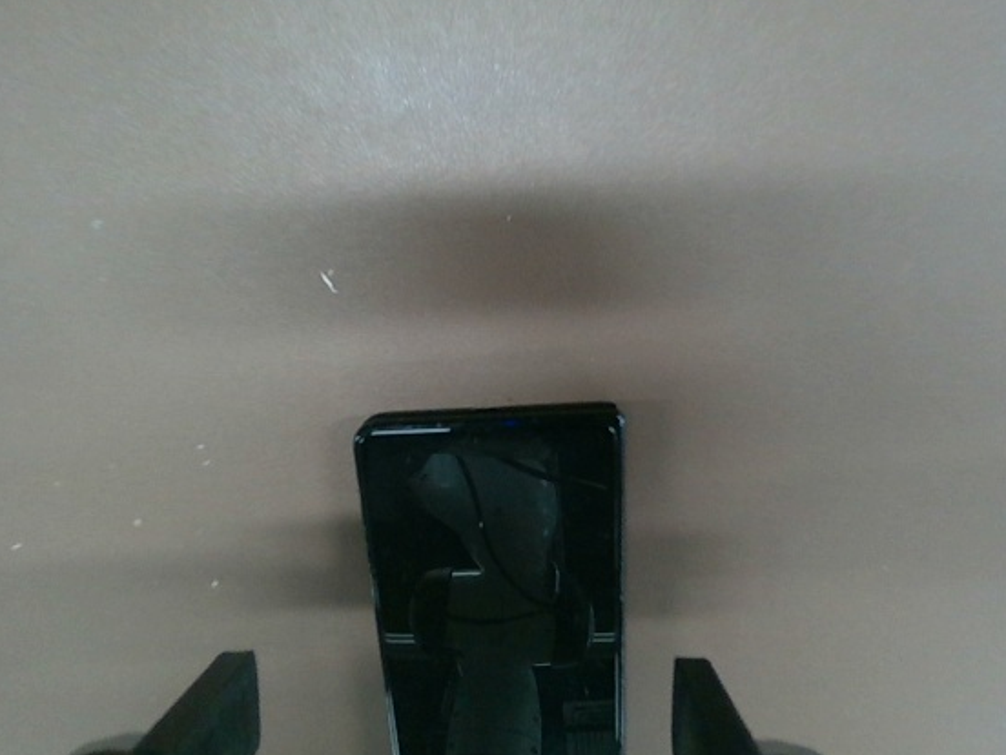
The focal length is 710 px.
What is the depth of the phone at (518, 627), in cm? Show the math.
Real size ≈ 7.0 cm
Endpoints: (378, 627), (622, 627)
Size in the image = 622 - 378 = 244 px
Depth = focal length · real size / size in the image = 710 · 7.0 / 244 = 20.4 cm
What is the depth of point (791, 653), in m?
0.221
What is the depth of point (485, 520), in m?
0.192
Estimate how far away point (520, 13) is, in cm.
16.3
